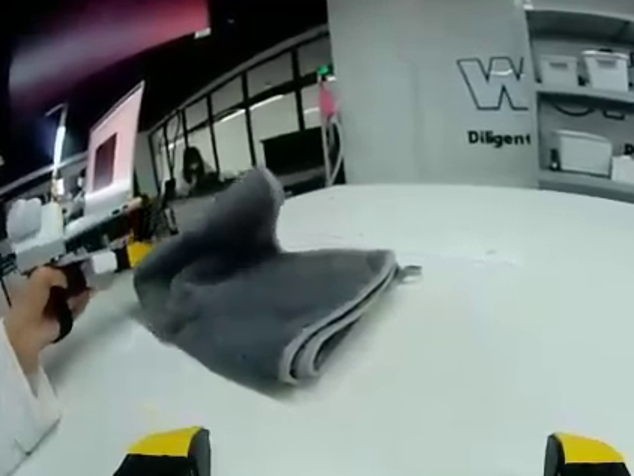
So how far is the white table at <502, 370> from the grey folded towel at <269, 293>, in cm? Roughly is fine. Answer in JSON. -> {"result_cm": 19}
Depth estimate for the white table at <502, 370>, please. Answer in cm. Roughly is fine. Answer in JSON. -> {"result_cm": 16}
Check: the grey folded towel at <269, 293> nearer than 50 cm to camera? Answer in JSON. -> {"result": true}
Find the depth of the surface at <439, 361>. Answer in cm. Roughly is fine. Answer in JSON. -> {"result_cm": 19}
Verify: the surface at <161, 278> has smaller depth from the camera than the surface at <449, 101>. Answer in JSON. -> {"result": true}
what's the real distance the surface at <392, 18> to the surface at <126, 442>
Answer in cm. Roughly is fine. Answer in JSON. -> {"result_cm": 310}
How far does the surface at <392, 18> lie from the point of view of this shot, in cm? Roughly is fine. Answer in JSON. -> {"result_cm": 230}
